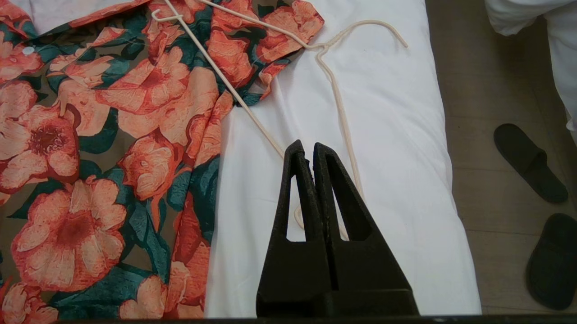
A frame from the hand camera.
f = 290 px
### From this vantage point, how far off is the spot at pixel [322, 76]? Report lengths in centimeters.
Around 32.2 centimeters

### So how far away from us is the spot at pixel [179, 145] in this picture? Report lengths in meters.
Around 0.279 meters

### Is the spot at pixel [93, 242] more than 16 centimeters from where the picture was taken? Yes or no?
Yes

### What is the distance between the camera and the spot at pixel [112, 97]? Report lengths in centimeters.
Around 31.1 centimeters

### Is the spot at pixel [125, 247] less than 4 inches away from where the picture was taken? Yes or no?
No

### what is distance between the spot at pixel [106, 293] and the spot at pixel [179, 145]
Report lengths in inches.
Around 5.5 inches

